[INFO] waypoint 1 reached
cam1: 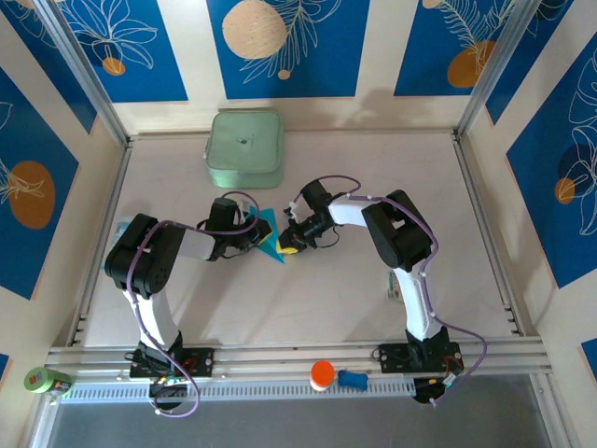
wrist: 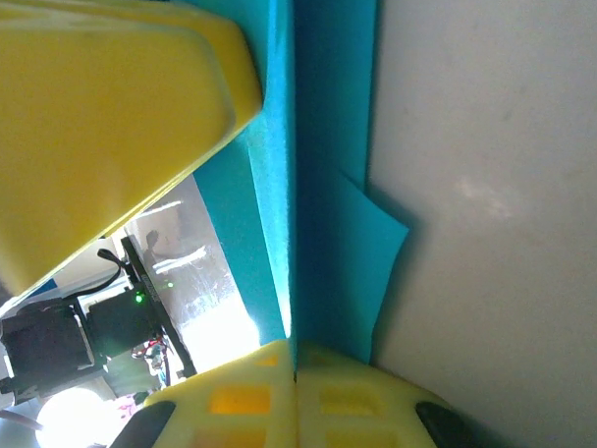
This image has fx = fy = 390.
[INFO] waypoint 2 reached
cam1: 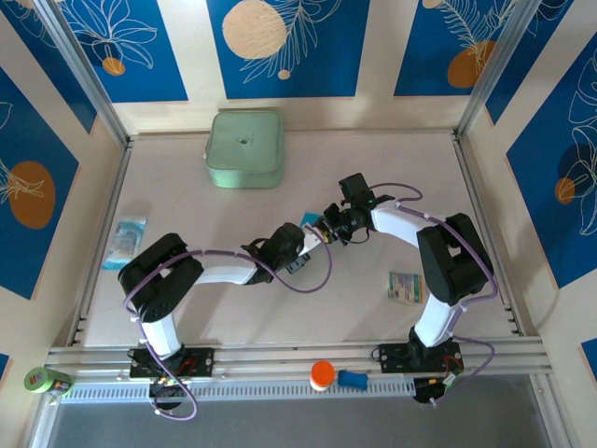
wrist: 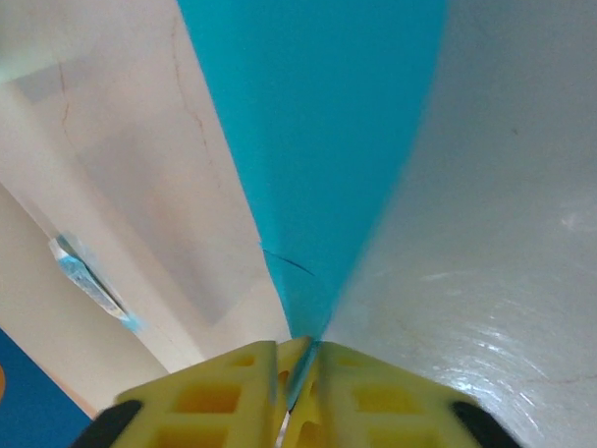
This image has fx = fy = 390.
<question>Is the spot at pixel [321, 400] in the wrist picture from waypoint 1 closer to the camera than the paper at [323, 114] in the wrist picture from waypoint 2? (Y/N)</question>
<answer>Y</answer>
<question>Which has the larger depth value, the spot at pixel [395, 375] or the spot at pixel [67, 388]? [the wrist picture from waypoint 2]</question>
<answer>spot at pixel [67, 388]</answer>
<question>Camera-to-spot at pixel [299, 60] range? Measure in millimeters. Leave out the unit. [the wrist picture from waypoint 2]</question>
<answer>106</answer>
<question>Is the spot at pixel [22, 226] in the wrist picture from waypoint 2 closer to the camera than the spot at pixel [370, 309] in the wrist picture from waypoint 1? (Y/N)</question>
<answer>N</answer>
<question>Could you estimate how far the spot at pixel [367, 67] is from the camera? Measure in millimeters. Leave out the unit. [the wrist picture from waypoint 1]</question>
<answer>50</answer>
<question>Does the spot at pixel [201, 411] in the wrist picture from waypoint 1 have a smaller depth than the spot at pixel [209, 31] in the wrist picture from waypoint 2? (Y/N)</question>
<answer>Y</answer>
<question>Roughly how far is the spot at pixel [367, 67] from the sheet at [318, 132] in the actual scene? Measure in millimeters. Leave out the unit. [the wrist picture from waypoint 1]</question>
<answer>16</answer>
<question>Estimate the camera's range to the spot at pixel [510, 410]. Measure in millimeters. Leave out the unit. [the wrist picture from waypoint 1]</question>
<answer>52</answer>
